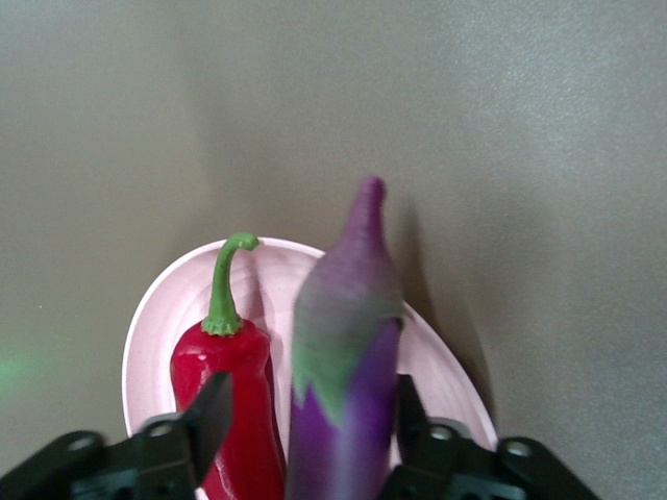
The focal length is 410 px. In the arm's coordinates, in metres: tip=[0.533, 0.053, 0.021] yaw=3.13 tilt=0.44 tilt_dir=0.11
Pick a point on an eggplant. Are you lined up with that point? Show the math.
Eggplant: pixel (348, 313)
Where the gripper would land: (340, 378)
Offset right in the picture ≈ 0.031 m
Offset up in the picture ≈ 0.051 m
Picture right, in the arm's axes = (cos(yaw), sin(yaw)) = (cos(3.13), sin(3.13)) = (-1.000, 0.012)
Picture up, in the arm's axes = (-sin(yaw), cos(yaw)) = (-0.012, -1.000)
Move = offset right · picture right + offset up · picture up = 0.031 · (-1.000, 0.012) + 0.051 · (-0.012, -1.000) = (-0.032, -0.051) m
New position = tip + move = (0.533, 0.053) + (-0.032, -0.051) = (0.501, 0.002) m
Distance to move = √((-0.032)² + (-0.051)²) = 0.060 m
Lined up (within 0.02 m)? 0.060 ≥ 0.02, so no
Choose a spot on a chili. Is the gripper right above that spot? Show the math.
Chili: pixel (249, 419)
Where the gripper would land: (340, 378)
Offset right in the picture ≈ -0.034 m
Offset up in the picture ≈ -0.015 m
Picture right, in the arm's axes = (cos(yaw), sin(yaw)) = (cos(3.13), sin(3.13)) = (-1.000, 0.012)
Picture up, in the arm's axes = (-sin(yaw), cos(yaw)) = (-0.012, -1.000)
Move = offset right · picture right + offset up · picture up = -0.034 · (-1.000, 0.012) + (-0.015) · (-0.012, -1.000) = (0.034, 0.015) m
New position = tip + move = (0.533, 0.053) + (0.034, 0.015) = (0.567, 0.068) m
Distance to move = √(0.034² + 0.015²) = 0.037 m
Lined up (within 0.02 m)? 0.037 ≥ 0.02, so no
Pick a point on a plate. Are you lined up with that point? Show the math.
Plate: pixel (168, 313)
Where the gripper would land: (340, 378)
Offset right in the picture ≈ -0.089 m
Offset up in the picture ≈ 0.027 m
Picture right, in the arm's axes = (cos(yaw), sin(yaw)) = (cos(3.13), sin(3.13)) = (-1.000, 0.012)
Picture up, in the arm's axes = (-sin(yaw), cos(yaw)) = (-0.012, -1.000)
Move = offset right · picture right + offset up · picture up = -0.089 · (-1.000, 0.012) + 0.027 · (-0.012, -1.000) = (0.089, -0.028) m
New position = tip + move = (0.533, 0.053) + (0.089, -0.028) = (0.622, 0.025) m
Distance to move = √(0.089² + (-0.028)²) = 0.093 m
Lined up (within 0.02 m)? 0.093 ≥ 0.02, so no
